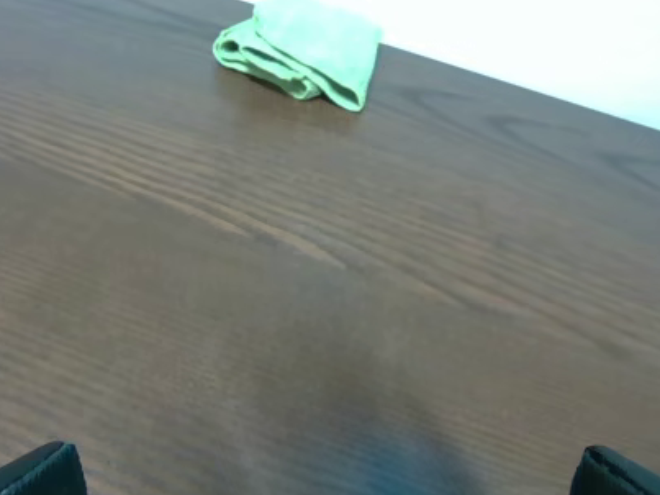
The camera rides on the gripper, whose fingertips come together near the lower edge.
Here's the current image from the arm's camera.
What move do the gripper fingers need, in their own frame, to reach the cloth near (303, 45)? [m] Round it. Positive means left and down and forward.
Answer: [0.02, -0.06, 0.41]
